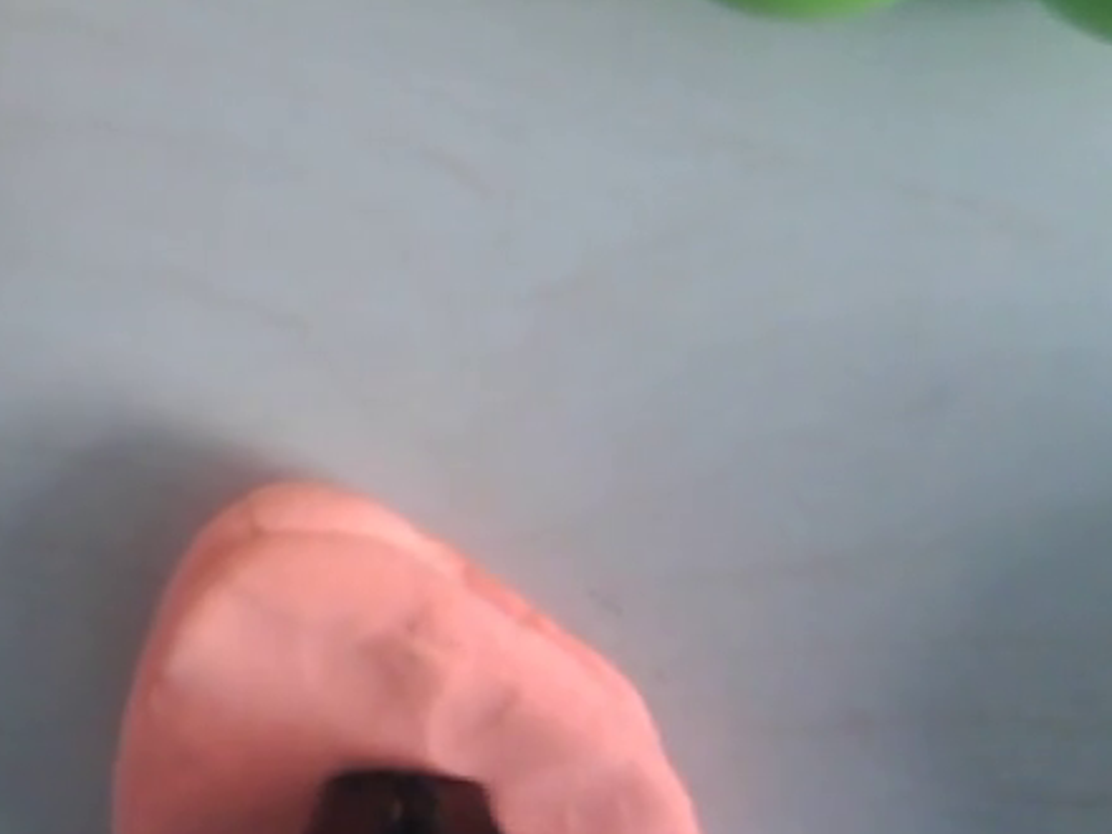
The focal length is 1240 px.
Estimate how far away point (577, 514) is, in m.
0.116
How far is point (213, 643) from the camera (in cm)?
10.8
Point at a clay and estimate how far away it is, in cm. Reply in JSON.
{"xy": [327, 643], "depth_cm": 10.7}
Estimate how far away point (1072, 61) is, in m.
0.103
